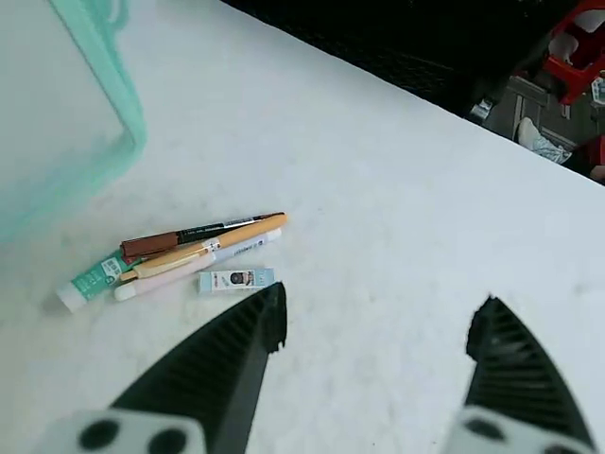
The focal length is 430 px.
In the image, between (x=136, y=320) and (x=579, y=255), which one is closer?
(x=136, y=320)

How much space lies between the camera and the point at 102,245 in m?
0.339

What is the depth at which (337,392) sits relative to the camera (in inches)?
13.02

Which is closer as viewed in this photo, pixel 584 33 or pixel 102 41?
pixel 102 41

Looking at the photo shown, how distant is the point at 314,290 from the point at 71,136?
25.1 cm

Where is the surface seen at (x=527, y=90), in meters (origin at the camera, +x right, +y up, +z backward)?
(0.799, 0.507, -1.582)

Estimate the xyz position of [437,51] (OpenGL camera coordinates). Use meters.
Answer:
(0.182, 0.255, -0.620)

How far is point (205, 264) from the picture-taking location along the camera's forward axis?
1.139ft

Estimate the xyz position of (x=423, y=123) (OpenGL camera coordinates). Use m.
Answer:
(0.125, 0.117, -0.481)

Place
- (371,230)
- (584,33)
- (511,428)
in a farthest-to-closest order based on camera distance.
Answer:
(584,33), (371,230), (511,428)

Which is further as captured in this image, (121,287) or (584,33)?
(584,33)

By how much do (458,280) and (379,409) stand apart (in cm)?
14.3

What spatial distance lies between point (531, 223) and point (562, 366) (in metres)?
0.146

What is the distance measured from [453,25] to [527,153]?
0.206 m

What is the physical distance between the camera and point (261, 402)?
0.315 metres

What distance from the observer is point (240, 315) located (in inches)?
4.55

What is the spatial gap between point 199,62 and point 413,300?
320 millimetres

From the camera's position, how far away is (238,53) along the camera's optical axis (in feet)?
1.515

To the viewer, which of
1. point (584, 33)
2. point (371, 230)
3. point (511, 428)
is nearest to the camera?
point (511, 428)

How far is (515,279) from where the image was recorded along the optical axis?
0.418 m

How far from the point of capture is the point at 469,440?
0.236 ft

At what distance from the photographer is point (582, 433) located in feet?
0.243

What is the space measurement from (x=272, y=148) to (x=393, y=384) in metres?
0.241
